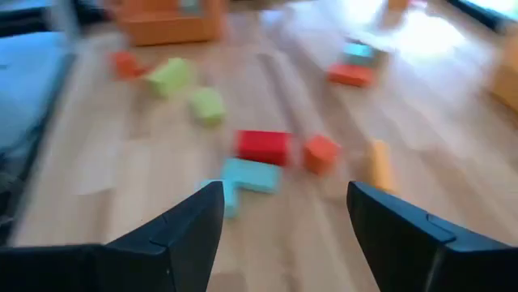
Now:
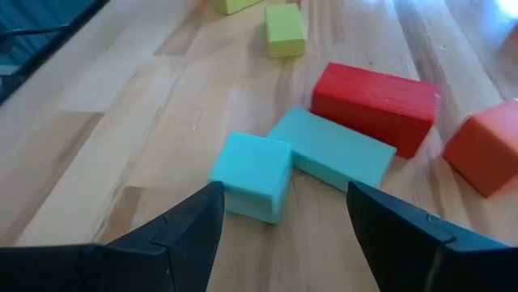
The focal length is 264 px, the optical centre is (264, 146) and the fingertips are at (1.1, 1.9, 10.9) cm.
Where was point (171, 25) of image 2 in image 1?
[124, 114]
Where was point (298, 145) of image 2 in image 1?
[238, 176]
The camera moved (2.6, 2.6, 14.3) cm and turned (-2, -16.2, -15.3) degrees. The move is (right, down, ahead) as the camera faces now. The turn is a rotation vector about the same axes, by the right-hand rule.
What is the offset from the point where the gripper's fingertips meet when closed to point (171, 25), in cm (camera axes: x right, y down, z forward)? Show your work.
In image 1: (124, 114)
Lens distortion: small
Without the rotation = (124, 114) rotated by (2, 16.2, 15.3) degrees = (221, 85)
Parallax in y = 85 - 25 = 60 px
Pixels from centre = 85 - 146 = -61 px
Depth = (focal length × move down - pixels from centre × move ahead) / parallax = (264 × 2.6 - (-61) × 14.3) / 60 = (686.4 - (-872.3)) / 60 = 1558.7 / 60 = 26.0 cm
Right of the camera = (x - centre x) × depth / focal length = (171 - 264) × 26.0 / 264 = -9.2 cm
Down from the camera = (y - centre y) × depth / focal length = (25 - 146) × 26.0 / 264 = -11.9 cm
Offset = (right, down, depth) - fingertips = (-9.2, -11.9, 26.0) - (1.1, 1.9, 10.9) = (-10.3, -13.8, 15.1) cm
If I closed now, would that point be between the fingertips? no
